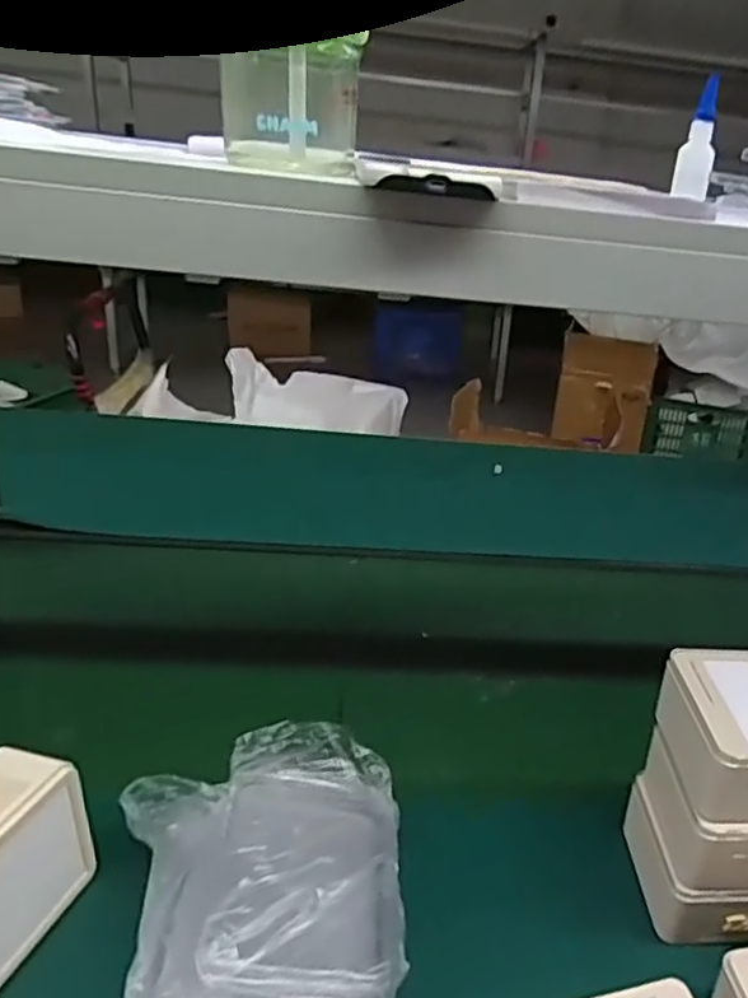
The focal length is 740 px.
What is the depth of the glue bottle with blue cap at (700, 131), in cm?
74.2
